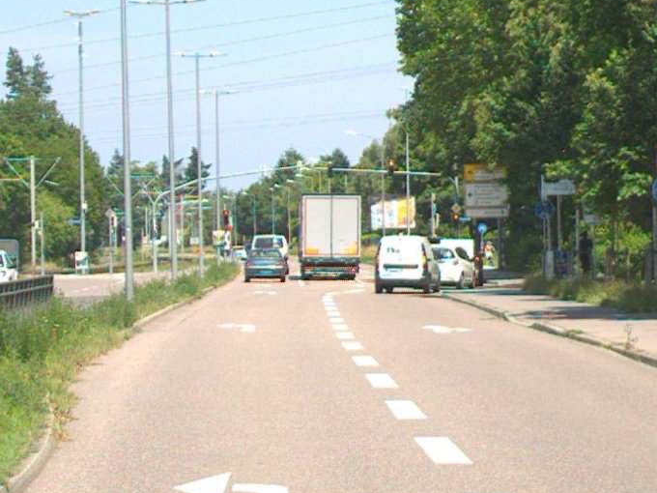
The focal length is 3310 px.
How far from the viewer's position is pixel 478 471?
21.5m

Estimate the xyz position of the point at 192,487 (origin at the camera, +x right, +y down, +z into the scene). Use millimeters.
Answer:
(-825, 1455, 20057)

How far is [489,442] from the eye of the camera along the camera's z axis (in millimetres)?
24834

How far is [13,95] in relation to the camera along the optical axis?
41.8 m

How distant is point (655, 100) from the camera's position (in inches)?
2772

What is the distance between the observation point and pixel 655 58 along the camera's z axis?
70778 mm

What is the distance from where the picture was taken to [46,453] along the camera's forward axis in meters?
21.0

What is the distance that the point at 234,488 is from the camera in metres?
19.9

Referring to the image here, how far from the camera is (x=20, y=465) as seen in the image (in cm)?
1930

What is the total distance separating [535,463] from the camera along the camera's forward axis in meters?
22.3
